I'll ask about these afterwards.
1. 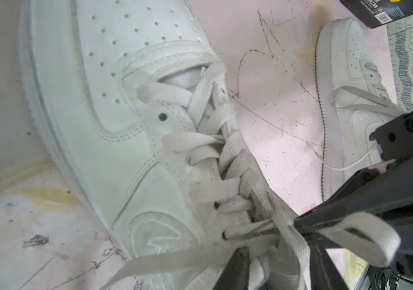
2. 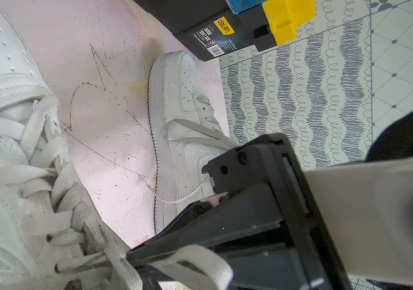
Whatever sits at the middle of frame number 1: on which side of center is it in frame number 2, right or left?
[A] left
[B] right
[A]
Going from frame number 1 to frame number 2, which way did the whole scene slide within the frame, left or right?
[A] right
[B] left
[B]
